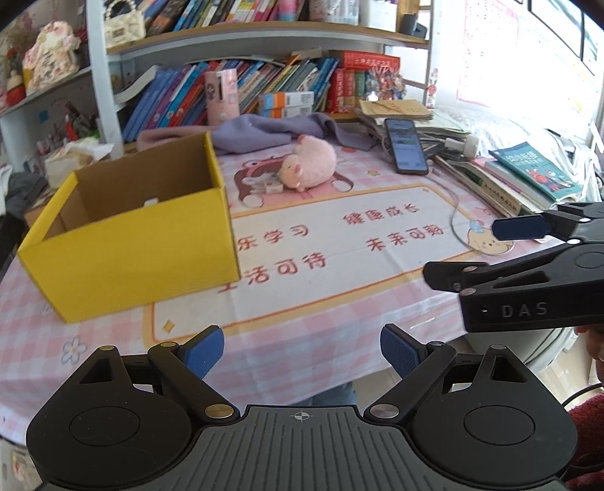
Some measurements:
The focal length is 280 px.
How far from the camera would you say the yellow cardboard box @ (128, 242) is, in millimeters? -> 229
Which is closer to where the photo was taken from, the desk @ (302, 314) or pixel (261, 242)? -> desk @ (302, 314)
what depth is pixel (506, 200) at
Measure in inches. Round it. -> 18
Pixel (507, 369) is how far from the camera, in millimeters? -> 71
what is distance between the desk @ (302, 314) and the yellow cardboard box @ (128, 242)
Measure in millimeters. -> 188
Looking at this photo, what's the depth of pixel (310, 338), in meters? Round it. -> 0.27
